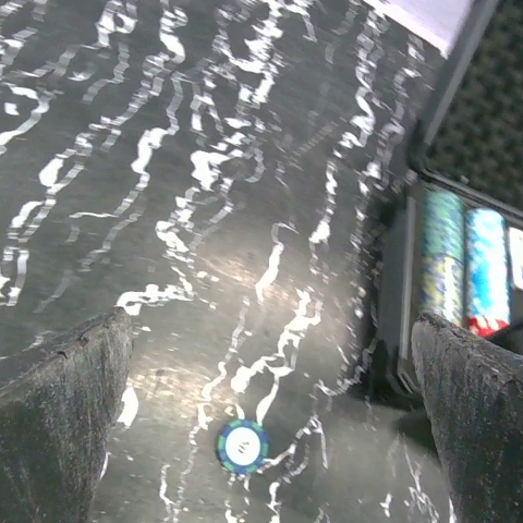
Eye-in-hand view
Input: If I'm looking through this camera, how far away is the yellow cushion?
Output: This photo doesn't show any yellow cushion.
